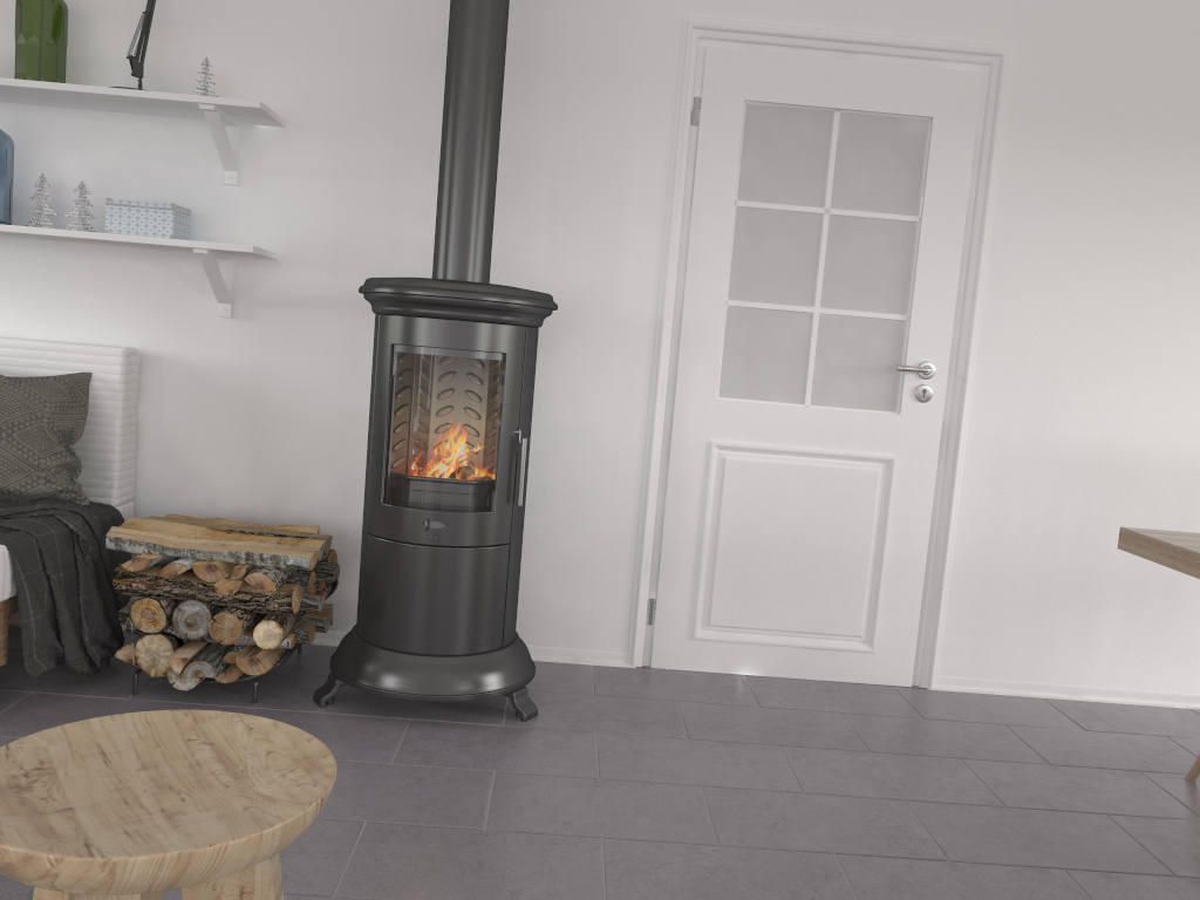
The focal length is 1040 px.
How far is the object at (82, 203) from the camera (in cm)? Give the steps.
Opposite edges: (81, 180), (86, 231)
True size ≈ 15.4 cm
Apparent size = √((86 - 81)² + (231 - 180)²) = 51 px
Distance from the camera = focal length · true size / apparent size = 1040 · 15.4 / 51 = 314.0 cm
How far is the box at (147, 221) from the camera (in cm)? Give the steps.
Opposite edges: (105, 215), (190, 222)
True size ≈ 25.8 cm
Apparent size = √((190 - 105)² + (222 - 215)²) = 85 px
Distance from the camera = focal length · true size / apparent size = 1040 · 25.8 / 85 = 315.7 cm
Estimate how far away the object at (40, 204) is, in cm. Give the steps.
Opposite edges: (44, 173), (40, 227)
True size ≈ 16.5 cm
Apparent size = √((44 - 40)² + (227 - 173)²) = 54 px
Distance from the camera = focal length · true size / apparent size = 1040 · 16.5 / 54 = 317.8 cm
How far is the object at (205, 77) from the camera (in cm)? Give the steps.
Opposite edges: (204, 58), (212, 96)
True size ≈ 11.7 cm
Apparent size = √((212 - 204)² + (96 - 58)²) = 39 px
Distance from the camera = focal length · true size / apparent size = 1040 · 11.7 / 39 = 312.0 cm
